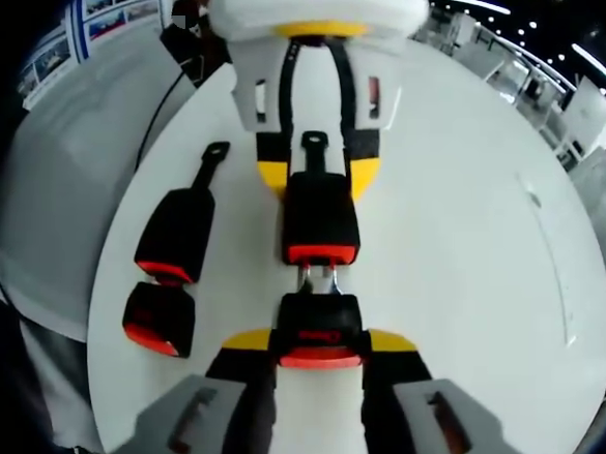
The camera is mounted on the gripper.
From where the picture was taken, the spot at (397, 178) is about 20.6 centimetres away.
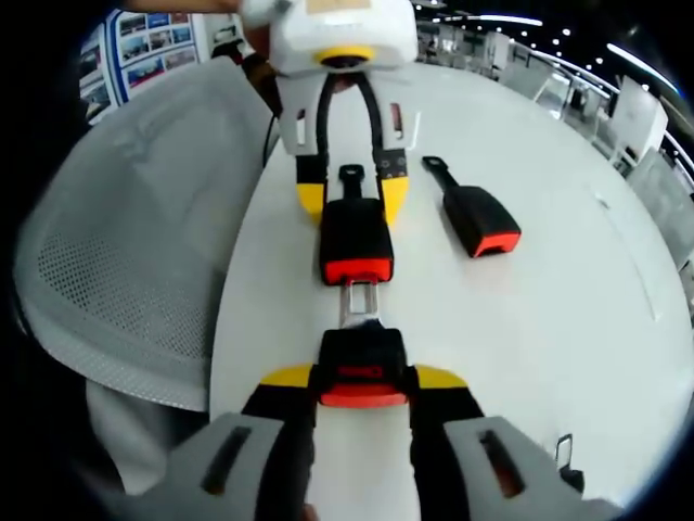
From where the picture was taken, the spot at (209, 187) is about 20.2 centimetres away.
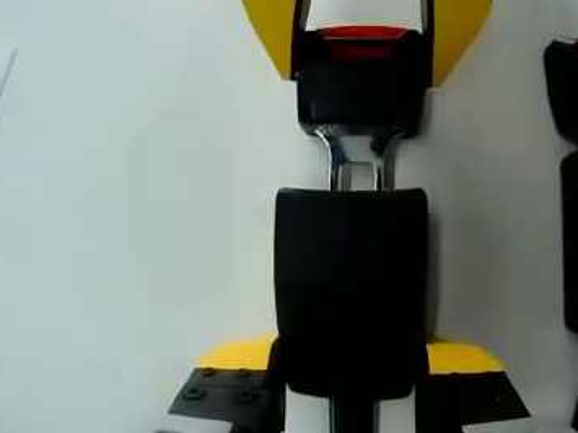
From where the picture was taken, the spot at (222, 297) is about 14.8 centimetres away.
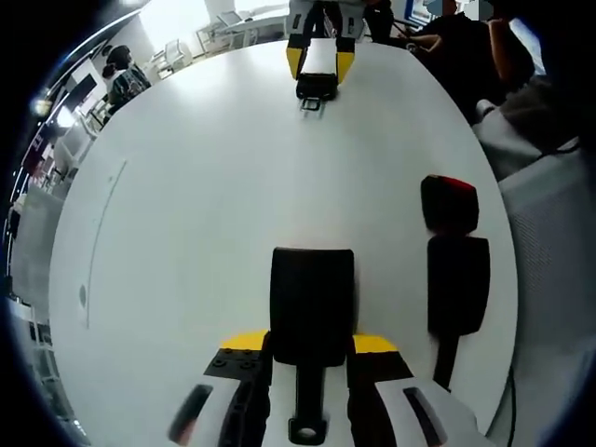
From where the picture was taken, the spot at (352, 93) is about 21.1 centimetres away.
